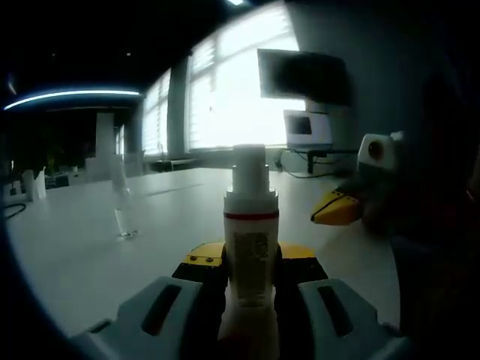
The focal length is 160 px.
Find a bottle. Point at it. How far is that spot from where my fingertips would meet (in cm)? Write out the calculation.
Where the fingertips would meet: pixel (241, 234), depth ≈ 12.4 cm
Bottle: pixel (250, 202), depth ≈ 7.4 cm
Ahead = object depth − fingertip depth = 7.4 − 12.4 = -5.0 cm
Right of the fingertips ≈ 0.5 cm
Down from the fingertips ≈ -3.6 cm
Distance = √(ahead² + right² + down²) = √((-5.0)² + 0.5² + (-3.6)²) = 6.2 cm
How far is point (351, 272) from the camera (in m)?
0.103
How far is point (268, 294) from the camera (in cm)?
7.8
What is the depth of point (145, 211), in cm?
29.1
